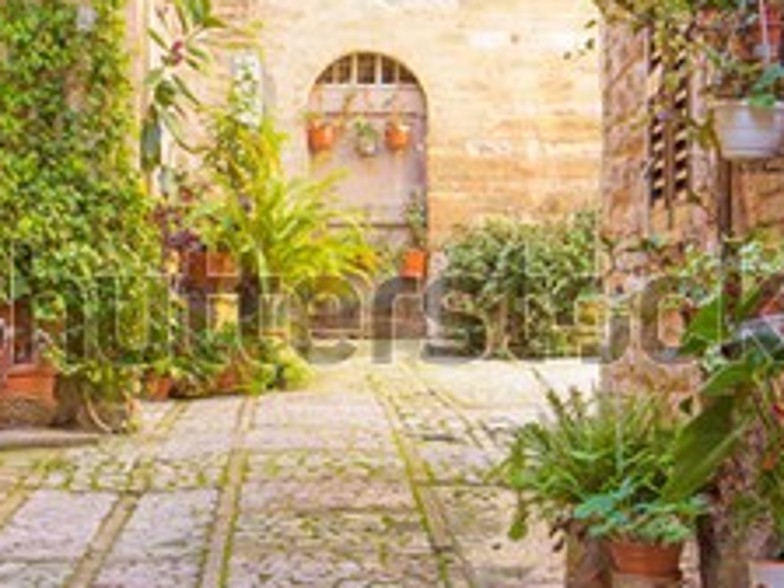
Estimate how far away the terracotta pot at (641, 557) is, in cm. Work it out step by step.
Edge pixels: (609, 554), (681, 562)
Physical size ≈ 21.3 cm
Size in pixels = √((681 - 609)² + (562 - 554)²) = 72 px
Focal length ≈ 1820 px
Distance from the camera = focal length · physical size / size in pixels = 1820 · 21.3 / 72 = 538.4 cm
